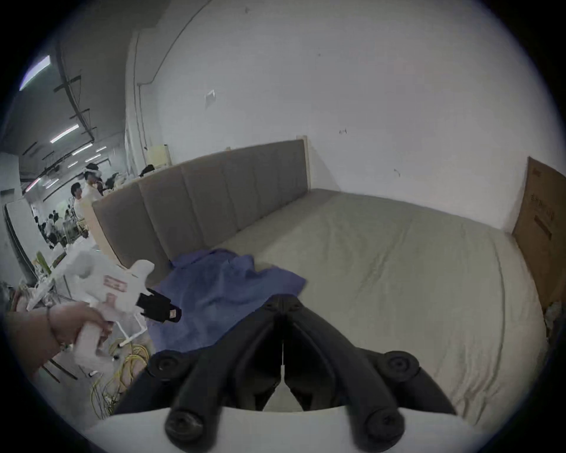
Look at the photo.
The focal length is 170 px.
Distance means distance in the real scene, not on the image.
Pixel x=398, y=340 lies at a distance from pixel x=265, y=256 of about 46cm.
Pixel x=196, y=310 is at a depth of 37cm.
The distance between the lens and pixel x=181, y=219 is 52cm.
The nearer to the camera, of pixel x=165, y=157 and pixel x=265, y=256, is pixel x=265, y=256.
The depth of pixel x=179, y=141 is 221cm.
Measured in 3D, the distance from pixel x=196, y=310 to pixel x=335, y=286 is 38cm.
